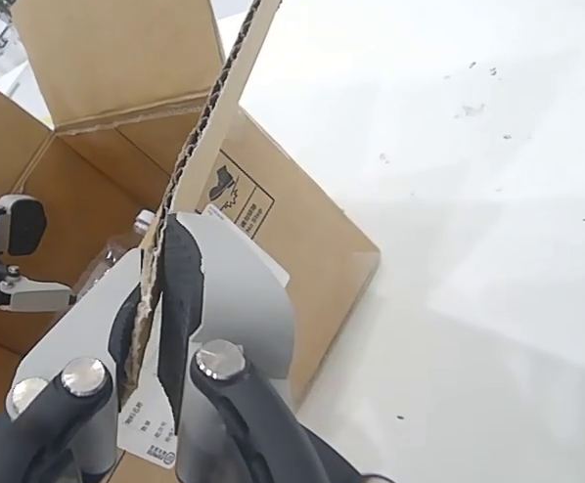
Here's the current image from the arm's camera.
<question>Estimate how far from the lens point [402, 179] is.</question>
<answer>37.1 centimetres.</answer>
<question>Is it point [495, 238] or point [238, 177] that's closer to the camera?</question>
<answer>Point [238, 177].</answer>
<question>How far away from the viewer does point [438, 384] sit?</question>
<answer>27.9 centimetres.</answer>
<question>i need the depth for point [577, 92]</question>
<answer>33.2 centimetres.</answer>
